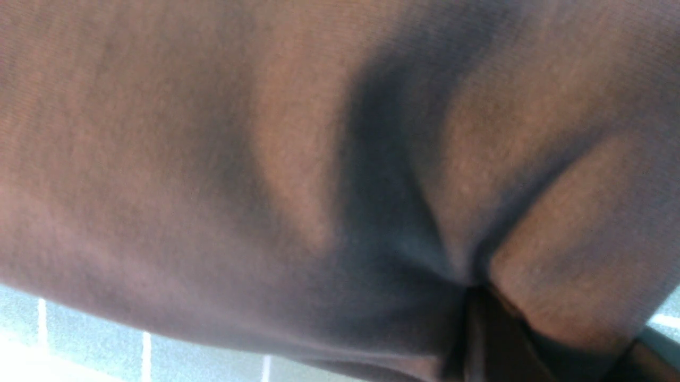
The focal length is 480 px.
viewer distance to the spot at pixel (575, 98) - 0.087 m
camera range to the spot at pixel (471, 316) - 0.092 m
the spot at pixel (650, 66) distance from lens - 0.083 m
the spot at pixel (471, 316) ↔ the spot at pixel (643, 101) distance - 0.049 m
spatial distance the spot at pixel (603, 196) to the spot at pixel (650, 66) - 0.024 m
distance from camera to the spot at pixel (575, 355) - 0.092 m
Euclidean the spot at pixel (632, 41)–the spot at pixel (575, 355) - 0.058 m
